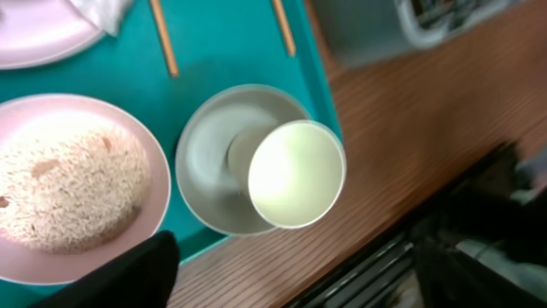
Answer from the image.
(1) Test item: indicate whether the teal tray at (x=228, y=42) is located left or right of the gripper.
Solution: left
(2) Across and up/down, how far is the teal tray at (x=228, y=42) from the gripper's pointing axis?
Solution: left by 6.4 cm; up by 2.9 cm
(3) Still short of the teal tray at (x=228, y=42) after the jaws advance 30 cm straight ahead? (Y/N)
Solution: N
